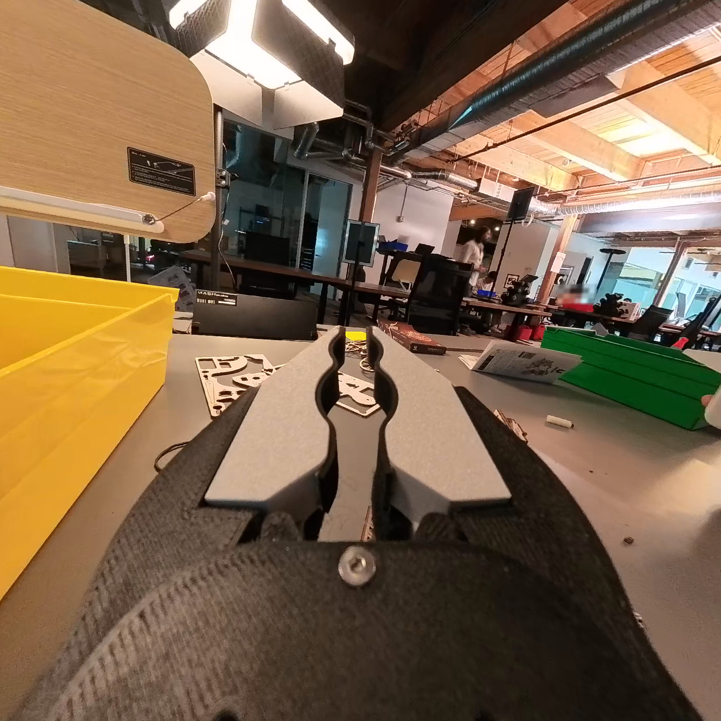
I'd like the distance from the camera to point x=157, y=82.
Maybe 36.9 centimetres.
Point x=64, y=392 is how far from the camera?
Looks like 13.8 centimetres.
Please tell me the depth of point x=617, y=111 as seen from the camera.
Close to 410.2 centimetres.
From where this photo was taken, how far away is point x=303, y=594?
4.7 centimetres or so.
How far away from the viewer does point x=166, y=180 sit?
Roughly 38.0 centimetres.
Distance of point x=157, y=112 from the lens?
Estimated at 37.1 centimetres.
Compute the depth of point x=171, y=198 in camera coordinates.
Roughly 38.4 centimetres from the viewpoint.
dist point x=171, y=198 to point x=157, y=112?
Just about 10.0 centimetres.
